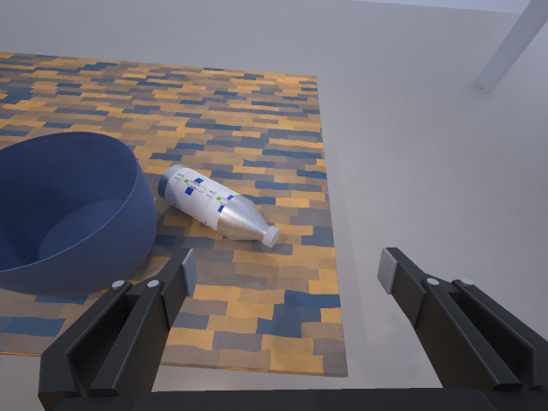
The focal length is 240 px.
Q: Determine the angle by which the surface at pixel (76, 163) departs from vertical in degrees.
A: 5
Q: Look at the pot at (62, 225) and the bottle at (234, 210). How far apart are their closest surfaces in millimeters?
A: 12
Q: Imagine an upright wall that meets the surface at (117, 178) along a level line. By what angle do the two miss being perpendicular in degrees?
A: 78
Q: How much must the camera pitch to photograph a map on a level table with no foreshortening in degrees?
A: 37
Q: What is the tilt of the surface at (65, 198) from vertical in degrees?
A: 16
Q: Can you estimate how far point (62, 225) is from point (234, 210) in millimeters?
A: 285
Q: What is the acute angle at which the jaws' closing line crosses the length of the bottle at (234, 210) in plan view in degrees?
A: 32
